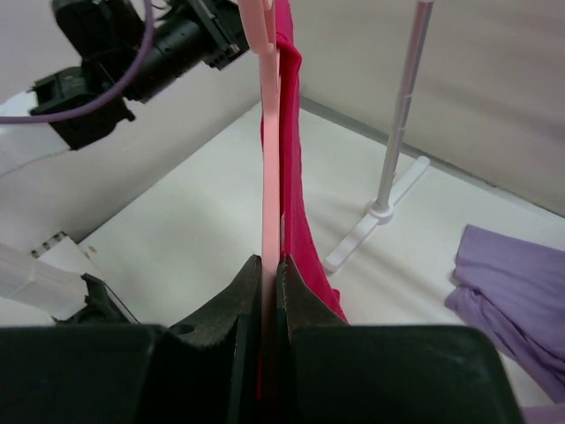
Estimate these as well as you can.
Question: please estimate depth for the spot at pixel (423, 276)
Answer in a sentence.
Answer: I'd estimate 67.7 cm.

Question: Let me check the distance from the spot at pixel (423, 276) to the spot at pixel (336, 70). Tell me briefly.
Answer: ~55.8 cm

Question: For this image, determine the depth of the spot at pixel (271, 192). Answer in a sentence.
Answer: I'd say 13.9 cm.

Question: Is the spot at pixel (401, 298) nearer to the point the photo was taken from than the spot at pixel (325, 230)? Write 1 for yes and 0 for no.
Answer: 1

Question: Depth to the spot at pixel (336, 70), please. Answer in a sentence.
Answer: Its depth is about 89.9 cm.

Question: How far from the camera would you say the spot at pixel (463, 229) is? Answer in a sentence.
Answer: I'd estimate 72.6 cm.

